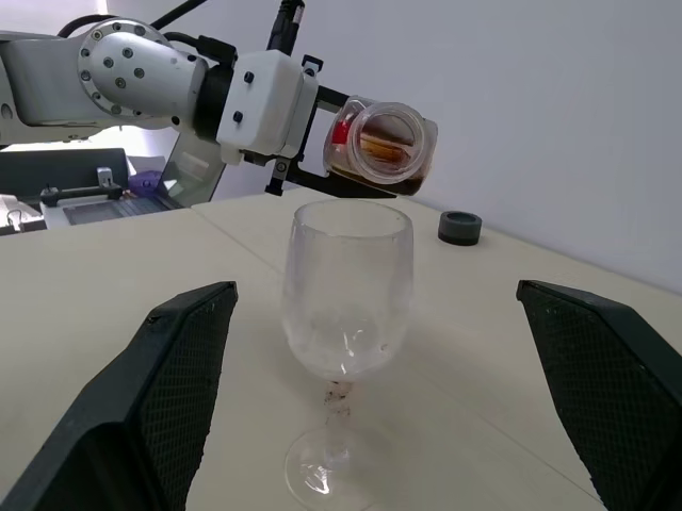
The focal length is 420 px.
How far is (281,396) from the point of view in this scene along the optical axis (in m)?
0.32

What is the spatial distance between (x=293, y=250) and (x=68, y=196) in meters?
1.07

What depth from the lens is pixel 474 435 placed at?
0.961ft

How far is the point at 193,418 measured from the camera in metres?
0.07

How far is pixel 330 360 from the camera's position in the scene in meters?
0.20

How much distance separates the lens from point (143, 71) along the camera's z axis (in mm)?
244

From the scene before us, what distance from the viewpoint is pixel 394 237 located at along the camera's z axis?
184mm

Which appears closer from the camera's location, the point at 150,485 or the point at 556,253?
the point at 150,485

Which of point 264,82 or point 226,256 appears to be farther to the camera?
point 226,256

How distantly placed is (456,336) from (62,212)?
3.167 feet

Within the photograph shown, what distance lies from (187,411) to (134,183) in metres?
1.18

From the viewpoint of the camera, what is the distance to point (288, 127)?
0.704 ft

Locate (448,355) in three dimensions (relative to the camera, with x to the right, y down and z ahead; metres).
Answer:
(0.100, 0.090, 0.376)

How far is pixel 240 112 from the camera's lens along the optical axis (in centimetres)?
21.1

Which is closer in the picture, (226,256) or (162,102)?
(162,102)

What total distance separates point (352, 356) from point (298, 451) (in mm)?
112

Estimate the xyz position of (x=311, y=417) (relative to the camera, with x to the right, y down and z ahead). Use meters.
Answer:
(-0.017, 0.116, 0.300)
